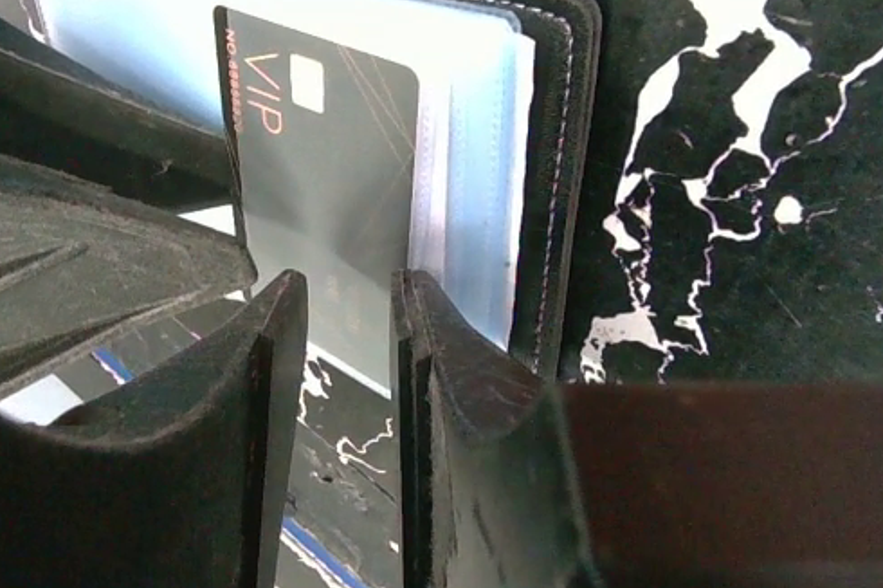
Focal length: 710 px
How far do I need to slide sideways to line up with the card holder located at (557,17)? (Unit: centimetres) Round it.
right 4 centimetres
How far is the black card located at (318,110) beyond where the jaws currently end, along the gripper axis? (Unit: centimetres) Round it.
~3 centimetres
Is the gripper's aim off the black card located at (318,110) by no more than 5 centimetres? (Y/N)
Y
